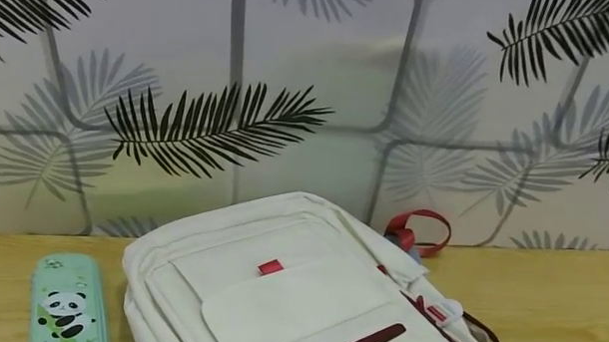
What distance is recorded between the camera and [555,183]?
709mm

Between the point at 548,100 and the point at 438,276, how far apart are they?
290mm

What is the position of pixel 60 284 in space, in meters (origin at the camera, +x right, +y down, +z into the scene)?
(-0.282, 0.146, 0.570)

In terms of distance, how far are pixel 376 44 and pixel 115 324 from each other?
463mm

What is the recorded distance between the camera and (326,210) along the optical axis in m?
0.69

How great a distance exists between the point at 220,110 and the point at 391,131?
0.22 meters

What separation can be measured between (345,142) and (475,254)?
0.29m

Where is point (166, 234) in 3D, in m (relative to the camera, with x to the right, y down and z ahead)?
(-0.167, 0.085, 0.609)

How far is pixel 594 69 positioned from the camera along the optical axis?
620 millimetres

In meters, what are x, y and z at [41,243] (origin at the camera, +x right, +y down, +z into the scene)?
(-0.375, 0.113, 0.709)

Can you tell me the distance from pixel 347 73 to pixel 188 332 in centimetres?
36.8

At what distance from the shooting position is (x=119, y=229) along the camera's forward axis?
71.8 cm

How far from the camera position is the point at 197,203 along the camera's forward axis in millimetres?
721

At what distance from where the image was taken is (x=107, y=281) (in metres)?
0.63

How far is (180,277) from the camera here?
0.55 meters

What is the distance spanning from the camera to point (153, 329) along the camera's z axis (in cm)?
49.3

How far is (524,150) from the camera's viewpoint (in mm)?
672
